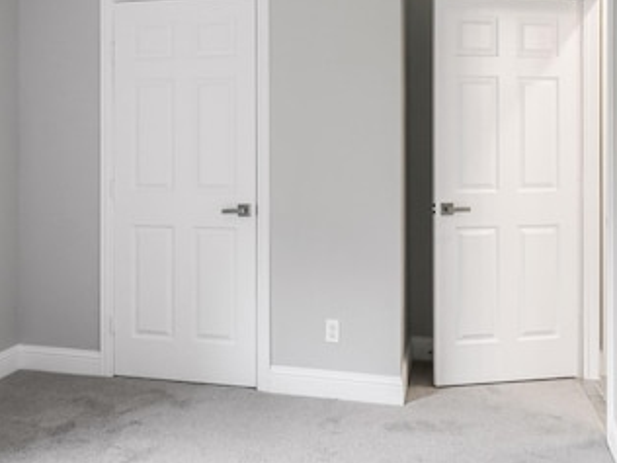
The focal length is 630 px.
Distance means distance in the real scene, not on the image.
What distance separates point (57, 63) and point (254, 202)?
1.42 meters

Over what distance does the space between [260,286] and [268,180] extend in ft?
1.83

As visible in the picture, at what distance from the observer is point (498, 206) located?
3.42 metres

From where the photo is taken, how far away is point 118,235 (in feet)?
11.8

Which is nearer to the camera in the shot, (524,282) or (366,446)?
(366,446)

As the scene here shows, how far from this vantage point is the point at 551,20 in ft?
10.9

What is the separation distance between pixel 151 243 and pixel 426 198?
5.38 feet

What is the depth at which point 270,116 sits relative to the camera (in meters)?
3.29

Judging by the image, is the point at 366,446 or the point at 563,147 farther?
the point at 563,147

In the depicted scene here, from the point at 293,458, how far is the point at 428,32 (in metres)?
2.46

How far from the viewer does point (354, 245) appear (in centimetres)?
325

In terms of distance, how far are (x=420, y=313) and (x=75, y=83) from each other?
2450mm

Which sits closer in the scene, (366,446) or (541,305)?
(366,446)

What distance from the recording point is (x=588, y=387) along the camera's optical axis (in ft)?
11.3

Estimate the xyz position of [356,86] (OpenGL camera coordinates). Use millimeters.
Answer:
(243, 736, -3153)

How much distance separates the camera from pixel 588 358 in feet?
11.5

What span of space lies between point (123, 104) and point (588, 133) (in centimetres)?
256

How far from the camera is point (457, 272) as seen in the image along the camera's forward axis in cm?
345

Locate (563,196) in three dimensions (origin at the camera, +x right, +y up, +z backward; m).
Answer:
(1.38, 0.20, -3.44)

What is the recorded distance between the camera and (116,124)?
3.51 metres

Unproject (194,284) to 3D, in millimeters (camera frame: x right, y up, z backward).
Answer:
(-626, -278, -3529)
